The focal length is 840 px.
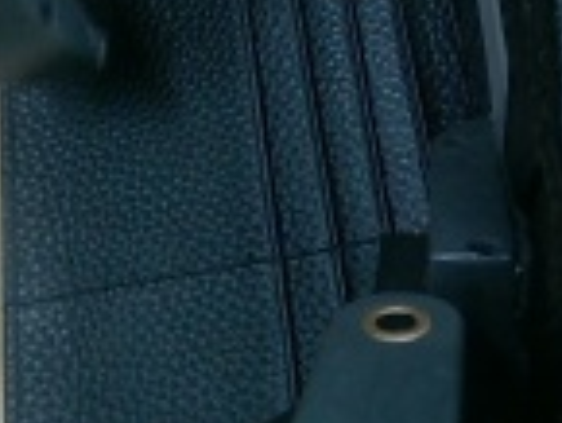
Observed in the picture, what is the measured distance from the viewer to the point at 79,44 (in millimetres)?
158

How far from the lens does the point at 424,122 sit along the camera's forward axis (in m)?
0.165

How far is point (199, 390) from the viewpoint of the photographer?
17.4 centimetres

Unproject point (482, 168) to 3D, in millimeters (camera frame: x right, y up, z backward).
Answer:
(24, 5, -99)

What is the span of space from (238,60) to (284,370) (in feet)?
0.215

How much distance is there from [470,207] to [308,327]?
8.3 cm

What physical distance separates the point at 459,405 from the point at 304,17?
12.7 cm

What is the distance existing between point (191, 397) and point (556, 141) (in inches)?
4.57

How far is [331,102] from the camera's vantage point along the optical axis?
0.571ft

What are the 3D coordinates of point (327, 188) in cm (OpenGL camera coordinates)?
(1.0, 0.5, -17.3)

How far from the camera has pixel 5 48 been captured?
0.158 metres

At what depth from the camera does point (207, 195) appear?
0.601 feet

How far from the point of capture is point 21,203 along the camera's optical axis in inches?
7.75

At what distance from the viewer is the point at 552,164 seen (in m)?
0.077

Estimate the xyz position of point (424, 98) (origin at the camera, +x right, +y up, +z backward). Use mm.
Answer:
(29, 22, -165)

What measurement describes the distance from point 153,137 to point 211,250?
0.029m

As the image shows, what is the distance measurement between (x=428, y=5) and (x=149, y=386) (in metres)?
0.094

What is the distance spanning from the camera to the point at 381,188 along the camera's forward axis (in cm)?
16.7
